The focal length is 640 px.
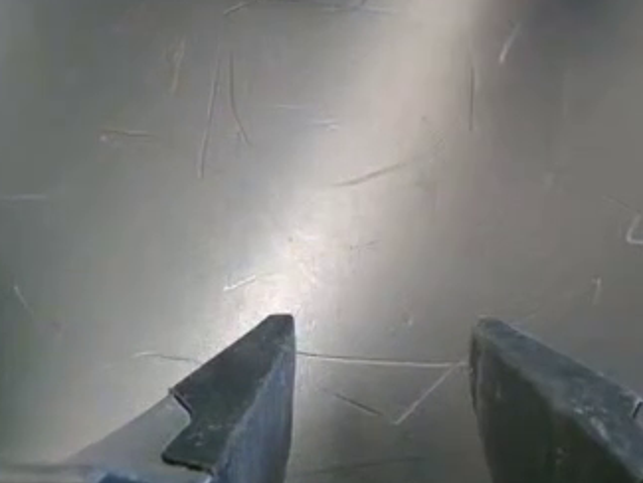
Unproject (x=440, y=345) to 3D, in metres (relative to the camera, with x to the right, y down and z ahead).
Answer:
(0.031, 0.027, 0.167)

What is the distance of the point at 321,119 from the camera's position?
0.615 feet

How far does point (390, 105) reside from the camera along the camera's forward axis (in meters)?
0.187

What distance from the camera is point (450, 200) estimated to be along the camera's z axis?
17.8cm

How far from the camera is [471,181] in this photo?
17.9cm

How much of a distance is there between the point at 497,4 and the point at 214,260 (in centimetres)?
11.5

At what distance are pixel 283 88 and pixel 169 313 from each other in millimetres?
74

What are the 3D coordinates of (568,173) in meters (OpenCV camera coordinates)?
(0.069, -0.019, 0.178)

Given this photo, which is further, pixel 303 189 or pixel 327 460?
pixel 303 189

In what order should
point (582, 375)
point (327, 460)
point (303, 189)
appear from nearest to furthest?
point (582, 375) → point (327, 460) → point (303, 189)

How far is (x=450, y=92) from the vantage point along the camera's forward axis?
187 millimetres

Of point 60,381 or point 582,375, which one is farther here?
point 60,381

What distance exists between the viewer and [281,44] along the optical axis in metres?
0.196

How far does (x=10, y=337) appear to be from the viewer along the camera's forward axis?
17.5 cm

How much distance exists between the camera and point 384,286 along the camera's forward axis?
0.566 ft

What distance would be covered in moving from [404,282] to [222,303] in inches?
1.95

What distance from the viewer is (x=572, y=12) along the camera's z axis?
0.192m

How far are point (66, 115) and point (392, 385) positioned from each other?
0.125 metres

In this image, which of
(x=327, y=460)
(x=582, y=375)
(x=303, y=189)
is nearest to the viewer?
(x=582, y=375)

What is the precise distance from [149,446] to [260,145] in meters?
0.132

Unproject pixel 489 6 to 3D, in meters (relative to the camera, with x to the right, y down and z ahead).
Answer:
(0.051, -0.072, 0.194)

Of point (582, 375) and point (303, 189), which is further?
point (303, 189)

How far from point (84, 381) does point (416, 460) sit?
89mm
